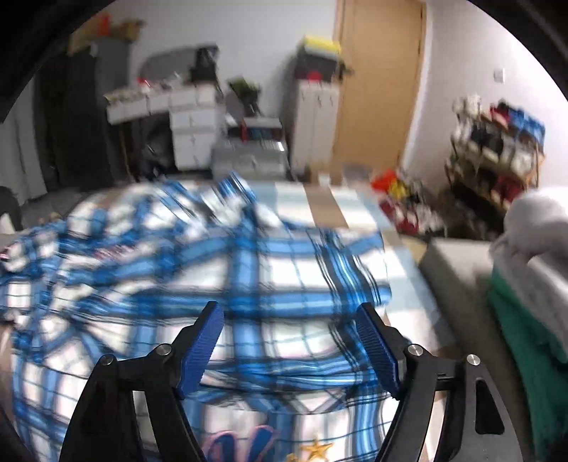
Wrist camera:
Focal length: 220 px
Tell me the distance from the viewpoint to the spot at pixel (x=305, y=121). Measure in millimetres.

about 1149 millimetres

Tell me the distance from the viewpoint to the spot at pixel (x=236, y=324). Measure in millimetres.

about 179 millimetres

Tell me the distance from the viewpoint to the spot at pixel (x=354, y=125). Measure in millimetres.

about 1577 millimetres

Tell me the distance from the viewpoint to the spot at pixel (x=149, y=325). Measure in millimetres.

about 159 millimetres

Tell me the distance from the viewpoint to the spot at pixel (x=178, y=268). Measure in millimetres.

about 207 millimetres

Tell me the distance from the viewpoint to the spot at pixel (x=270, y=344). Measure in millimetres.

about 170 millimetres

